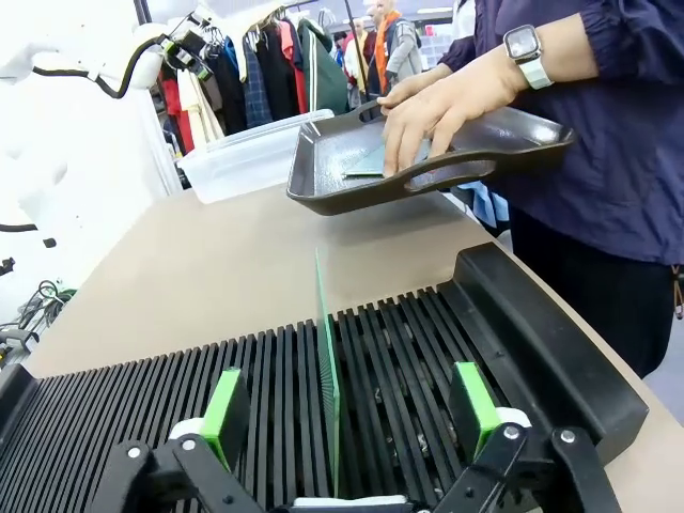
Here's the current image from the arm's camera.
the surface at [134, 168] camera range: 172.4 centimetres
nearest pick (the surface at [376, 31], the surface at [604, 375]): The surface at [604, 375]
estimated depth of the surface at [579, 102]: 30.6 centimetres
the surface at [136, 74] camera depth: 75.7 centimetres
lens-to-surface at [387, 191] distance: 34.4 centimetres
